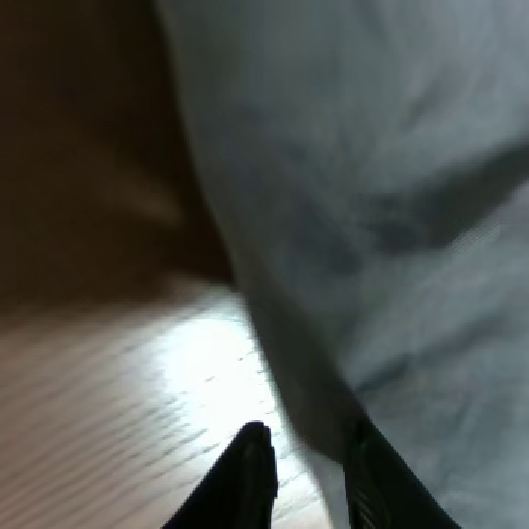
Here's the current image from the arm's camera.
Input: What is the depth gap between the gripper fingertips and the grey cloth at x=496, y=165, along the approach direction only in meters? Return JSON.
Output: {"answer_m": 0.07}
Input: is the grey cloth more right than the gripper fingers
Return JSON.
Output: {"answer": true}
